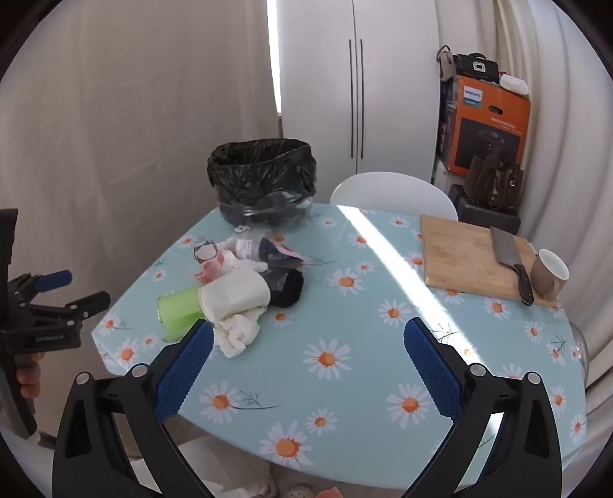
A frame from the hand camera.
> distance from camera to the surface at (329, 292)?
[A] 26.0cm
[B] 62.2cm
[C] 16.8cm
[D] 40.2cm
D
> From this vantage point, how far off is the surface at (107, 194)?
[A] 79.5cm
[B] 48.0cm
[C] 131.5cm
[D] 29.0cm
B
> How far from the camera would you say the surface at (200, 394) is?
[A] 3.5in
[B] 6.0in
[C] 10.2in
C
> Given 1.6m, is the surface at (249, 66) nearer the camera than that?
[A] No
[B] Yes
B
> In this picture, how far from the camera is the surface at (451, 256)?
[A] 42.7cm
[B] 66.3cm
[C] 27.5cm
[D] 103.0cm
A
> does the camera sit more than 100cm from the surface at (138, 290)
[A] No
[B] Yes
A
